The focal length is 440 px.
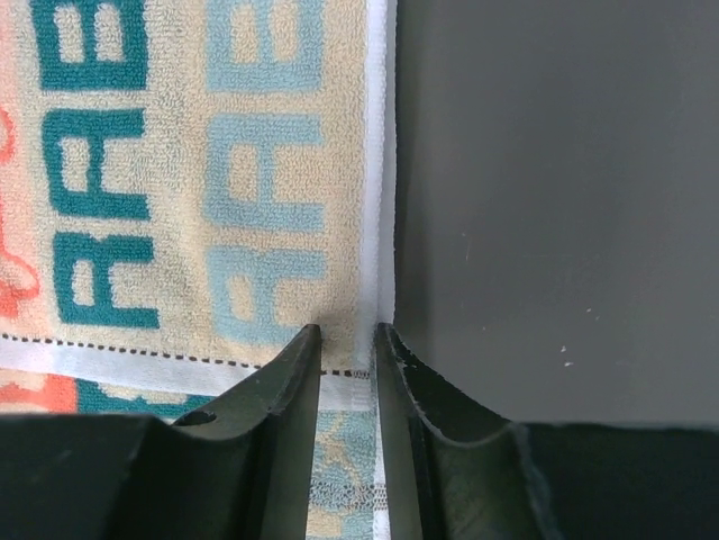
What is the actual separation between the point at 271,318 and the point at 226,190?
0.147 ft

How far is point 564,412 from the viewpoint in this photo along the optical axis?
146mm

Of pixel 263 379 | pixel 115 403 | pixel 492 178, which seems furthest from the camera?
pixel 115 403

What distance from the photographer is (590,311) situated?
0.138 meters

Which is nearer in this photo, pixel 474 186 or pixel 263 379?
pixel 263 379

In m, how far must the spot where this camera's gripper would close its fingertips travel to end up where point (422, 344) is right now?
0.025

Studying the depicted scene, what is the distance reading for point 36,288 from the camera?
0.164 m

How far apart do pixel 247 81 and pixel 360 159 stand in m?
0.043

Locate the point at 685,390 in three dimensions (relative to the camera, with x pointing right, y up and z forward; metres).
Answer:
(0.104, -0.037, 0.138)

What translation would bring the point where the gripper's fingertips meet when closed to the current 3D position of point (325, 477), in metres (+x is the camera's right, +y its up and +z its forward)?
(-0.009, -0.055, 0.012)

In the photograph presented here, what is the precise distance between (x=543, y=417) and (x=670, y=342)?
0.046 m

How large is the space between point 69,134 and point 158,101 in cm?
3.7

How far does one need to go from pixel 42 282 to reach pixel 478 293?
0.521 ft

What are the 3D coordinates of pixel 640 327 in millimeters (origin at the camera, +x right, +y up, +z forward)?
(88, -17, 136)

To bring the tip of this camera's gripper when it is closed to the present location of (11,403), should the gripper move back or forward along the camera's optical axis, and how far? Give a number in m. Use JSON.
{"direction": "forward", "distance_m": 0.032}

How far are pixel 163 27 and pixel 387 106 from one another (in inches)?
2.94

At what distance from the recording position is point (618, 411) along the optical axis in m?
0.143

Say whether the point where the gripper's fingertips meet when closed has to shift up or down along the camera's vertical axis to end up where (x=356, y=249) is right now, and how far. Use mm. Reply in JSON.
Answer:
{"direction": "up", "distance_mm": 28}

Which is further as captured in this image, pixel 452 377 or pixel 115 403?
pixel 115 403

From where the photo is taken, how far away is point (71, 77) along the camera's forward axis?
5.73 inches

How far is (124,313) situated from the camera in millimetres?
159

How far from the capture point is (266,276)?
146 millimetres

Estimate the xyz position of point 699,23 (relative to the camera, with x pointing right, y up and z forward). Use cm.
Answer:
(9.2, 6.8, 11.9)

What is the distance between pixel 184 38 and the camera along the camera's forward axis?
136 mm

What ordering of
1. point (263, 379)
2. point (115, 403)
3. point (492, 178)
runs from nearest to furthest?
1. point (263, 379)
2. point (492, 178)
3. point (115, 403)

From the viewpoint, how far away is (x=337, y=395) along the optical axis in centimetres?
15.1
